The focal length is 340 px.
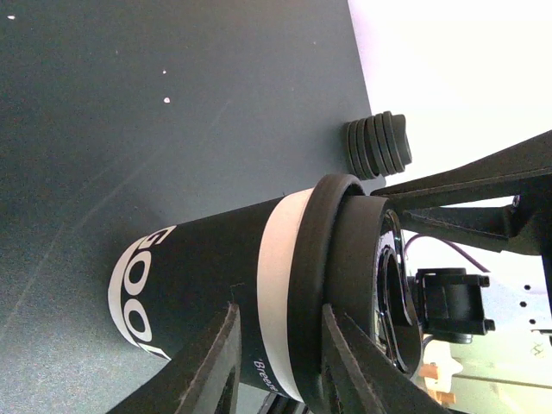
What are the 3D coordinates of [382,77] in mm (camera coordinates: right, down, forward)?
(196, -246, 627)

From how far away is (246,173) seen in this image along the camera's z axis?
265 millimetres

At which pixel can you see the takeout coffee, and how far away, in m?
[216, 276], 0.113 m

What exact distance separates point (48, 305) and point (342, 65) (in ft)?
1.614

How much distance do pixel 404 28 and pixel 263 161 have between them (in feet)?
1.531

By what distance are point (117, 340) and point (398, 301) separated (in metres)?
0.130

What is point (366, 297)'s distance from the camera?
9.0cm

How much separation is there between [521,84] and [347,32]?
291mm

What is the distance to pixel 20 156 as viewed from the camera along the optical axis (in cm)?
13.4

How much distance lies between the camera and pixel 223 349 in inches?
2.79

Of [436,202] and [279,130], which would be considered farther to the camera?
[279,130]

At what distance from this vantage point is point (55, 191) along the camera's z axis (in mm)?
144

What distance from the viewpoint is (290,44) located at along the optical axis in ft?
1.176

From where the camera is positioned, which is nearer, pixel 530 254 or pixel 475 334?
pixel 530 254

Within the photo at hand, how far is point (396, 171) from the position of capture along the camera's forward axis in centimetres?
47.2

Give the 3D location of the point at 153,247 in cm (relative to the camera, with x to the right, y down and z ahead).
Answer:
(-5.4, 1.6, 14.9)

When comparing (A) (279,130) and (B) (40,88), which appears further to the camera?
(A) (279,130)

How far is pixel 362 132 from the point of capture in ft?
1.517
